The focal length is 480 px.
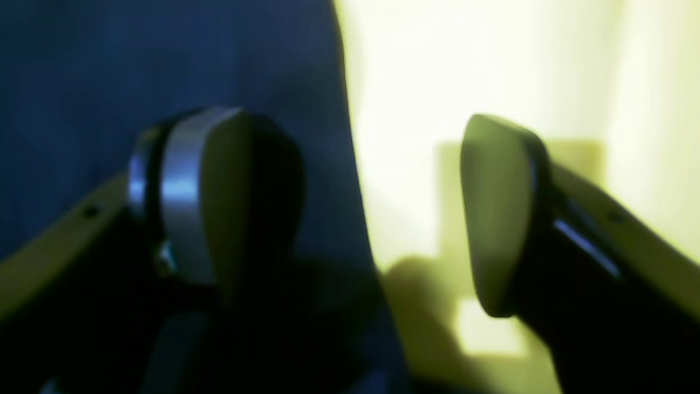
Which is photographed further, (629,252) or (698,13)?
(698,13)

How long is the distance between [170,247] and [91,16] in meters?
0.092

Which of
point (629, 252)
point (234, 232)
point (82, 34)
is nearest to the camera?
point (629, 252)

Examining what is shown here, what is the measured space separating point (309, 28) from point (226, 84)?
2.8cm

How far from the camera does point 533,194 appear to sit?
80 mm

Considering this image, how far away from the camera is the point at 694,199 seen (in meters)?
0.117

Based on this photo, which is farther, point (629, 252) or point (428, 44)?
point (428, 44)

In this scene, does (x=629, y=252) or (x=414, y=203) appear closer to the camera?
(x=629, y=252)

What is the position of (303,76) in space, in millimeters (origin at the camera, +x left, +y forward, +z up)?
(13, 131, 34)

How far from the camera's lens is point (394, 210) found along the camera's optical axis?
0.129m

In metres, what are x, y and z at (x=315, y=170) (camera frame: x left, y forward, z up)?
(0.010, 0.131, 0.007)

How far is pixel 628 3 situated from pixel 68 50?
0.511ft

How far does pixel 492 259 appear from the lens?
0.095m

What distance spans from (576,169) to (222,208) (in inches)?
3.49

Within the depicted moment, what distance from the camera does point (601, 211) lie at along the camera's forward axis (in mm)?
78

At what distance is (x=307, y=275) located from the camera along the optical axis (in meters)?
0.124

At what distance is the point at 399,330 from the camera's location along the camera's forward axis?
0.128 meters

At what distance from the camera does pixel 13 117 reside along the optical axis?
0.459 feet

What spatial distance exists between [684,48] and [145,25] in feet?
0.475

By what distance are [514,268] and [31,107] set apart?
14.0 cm

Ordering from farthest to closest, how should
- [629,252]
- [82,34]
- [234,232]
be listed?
[82,34], [234,232], [629,252]

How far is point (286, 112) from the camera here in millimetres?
131

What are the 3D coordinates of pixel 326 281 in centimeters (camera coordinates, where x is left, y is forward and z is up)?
(0.6, 12.6, -2.2)
